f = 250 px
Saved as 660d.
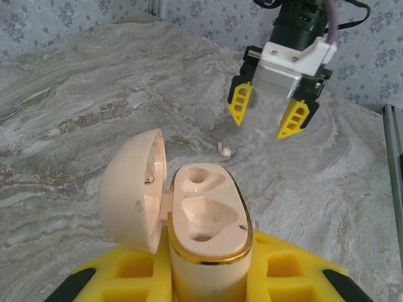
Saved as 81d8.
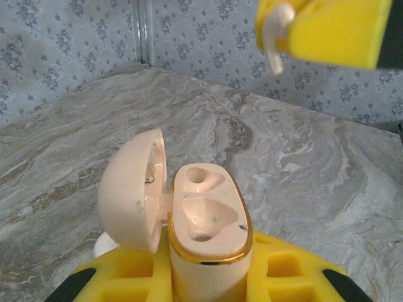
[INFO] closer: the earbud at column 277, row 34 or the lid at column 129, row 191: lid
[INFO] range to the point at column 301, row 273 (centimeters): 6.2
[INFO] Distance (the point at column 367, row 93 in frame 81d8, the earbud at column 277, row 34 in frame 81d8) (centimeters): 60.5
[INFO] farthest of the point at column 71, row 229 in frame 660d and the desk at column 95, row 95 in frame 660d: desk at column 95, row 95 in frame 660d
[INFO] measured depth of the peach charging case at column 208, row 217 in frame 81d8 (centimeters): 6.8
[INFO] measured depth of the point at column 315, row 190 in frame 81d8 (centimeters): 39.2
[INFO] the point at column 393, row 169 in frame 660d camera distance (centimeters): 46.7
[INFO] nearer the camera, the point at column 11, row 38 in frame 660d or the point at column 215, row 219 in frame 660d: point at column 215, row 219 in frame 660d
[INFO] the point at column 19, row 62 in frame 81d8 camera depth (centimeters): 45.3
